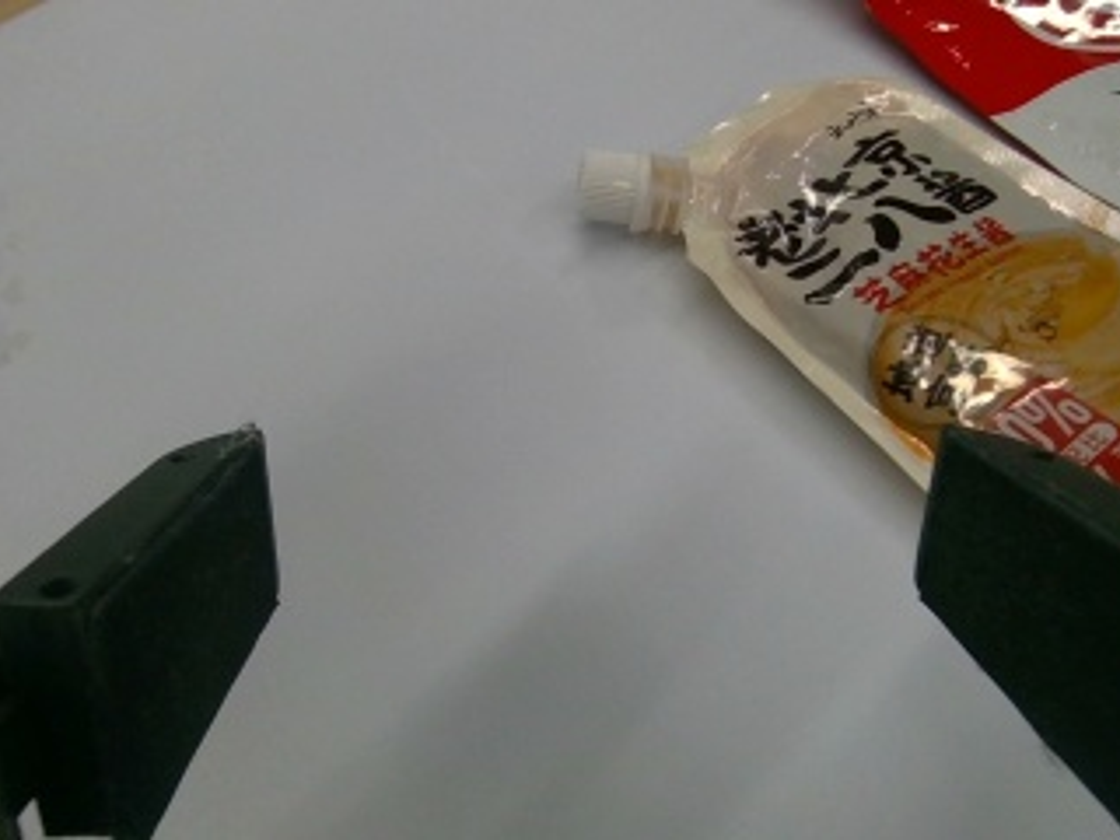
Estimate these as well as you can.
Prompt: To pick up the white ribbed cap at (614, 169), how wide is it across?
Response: roughly 0.6 inches

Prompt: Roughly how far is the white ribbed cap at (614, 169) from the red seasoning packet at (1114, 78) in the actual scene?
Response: Approximately 5.5 inches.

